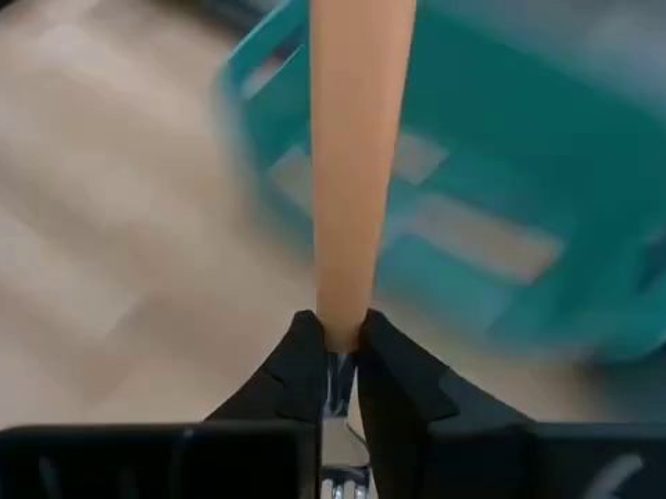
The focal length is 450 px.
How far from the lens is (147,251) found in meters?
0.317

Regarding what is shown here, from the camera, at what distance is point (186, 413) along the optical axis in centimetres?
27.2

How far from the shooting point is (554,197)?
375 mm

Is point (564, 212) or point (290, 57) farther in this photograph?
point (564, 212)

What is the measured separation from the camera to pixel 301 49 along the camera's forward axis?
329 millimetres

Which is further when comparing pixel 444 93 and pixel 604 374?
pixel 444 93

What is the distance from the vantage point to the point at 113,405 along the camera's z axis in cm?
26.8

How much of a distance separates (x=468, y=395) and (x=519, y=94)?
1.089 feet

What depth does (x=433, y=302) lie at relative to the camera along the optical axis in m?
0.312

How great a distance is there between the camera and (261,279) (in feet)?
1.046

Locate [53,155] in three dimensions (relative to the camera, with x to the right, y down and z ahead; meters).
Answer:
(-0.222, -0.074, 0.342)

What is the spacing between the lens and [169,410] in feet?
0.891

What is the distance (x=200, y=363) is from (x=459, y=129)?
27.7 centimetres

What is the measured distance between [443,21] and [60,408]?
36.6cm

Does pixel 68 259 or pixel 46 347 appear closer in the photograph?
pixel 46 347

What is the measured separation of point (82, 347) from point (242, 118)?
7.05 inches

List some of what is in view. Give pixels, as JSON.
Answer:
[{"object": "orange-handled fork", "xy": [361, 153]}]

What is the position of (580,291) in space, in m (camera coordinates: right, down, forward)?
(0.163, 0.028, 0.310)
